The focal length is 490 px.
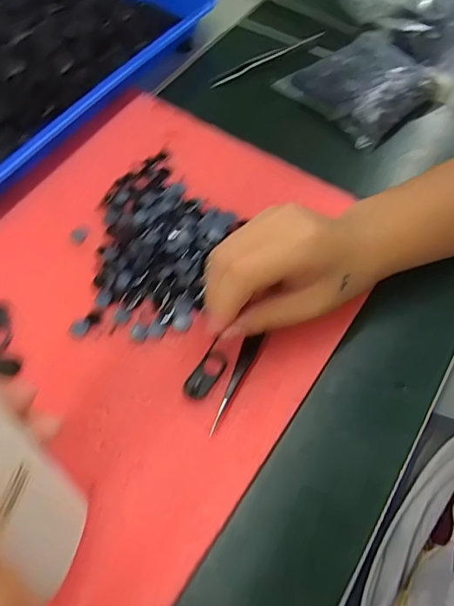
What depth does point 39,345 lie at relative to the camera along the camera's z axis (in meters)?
0.293

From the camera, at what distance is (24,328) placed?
29.7 centimetres

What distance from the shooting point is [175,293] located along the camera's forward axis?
304 mm

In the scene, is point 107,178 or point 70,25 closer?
point 107,178

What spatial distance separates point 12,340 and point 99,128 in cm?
18.9

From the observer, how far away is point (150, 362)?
28.5 centimetres

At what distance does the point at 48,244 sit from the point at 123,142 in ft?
0.345

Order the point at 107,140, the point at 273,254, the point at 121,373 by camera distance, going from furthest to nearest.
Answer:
the point at 107,140 → the point at 121,373 → the point at 273,254

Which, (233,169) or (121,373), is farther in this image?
(233,169)

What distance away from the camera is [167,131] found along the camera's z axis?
372 mm

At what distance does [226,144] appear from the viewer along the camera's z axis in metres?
0.367

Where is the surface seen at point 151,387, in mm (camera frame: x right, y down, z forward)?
(-43, 47, 278)

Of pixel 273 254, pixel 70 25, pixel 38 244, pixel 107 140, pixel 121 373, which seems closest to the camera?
pixel 273 254

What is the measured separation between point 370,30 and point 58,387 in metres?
0.403

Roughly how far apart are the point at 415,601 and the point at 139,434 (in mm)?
194

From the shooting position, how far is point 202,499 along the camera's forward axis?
25.4 cm

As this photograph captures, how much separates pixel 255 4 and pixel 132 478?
1.475ft

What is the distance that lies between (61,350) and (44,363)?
0.47 inches

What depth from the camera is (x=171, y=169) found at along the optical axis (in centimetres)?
35.6

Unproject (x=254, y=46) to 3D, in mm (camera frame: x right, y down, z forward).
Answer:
(26, -246, 456)

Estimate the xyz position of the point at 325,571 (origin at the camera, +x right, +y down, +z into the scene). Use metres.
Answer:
(0.048, 0.131, 0.251)

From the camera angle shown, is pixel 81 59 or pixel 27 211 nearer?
pixel 27 211

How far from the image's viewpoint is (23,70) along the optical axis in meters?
0.388
